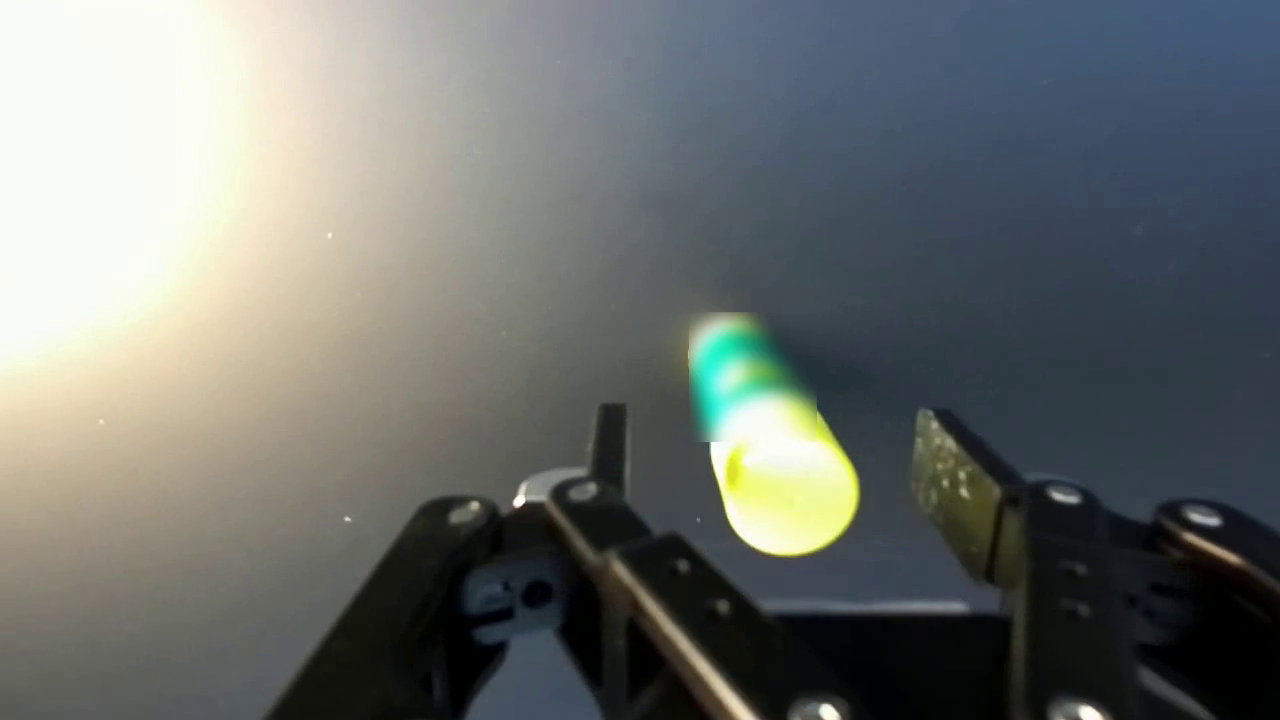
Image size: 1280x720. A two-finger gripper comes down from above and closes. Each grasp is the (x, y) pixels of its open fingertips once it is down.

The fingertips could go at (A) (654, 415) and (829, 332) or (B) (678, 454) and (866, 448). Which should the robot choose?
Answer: B

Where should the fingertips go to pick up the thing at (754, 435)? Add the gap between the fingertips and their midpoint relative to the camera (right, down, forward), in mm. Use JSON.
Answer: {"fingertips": [[681, 477], [858, 409]], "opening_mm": 56, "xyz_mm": [37, 24, 219]}

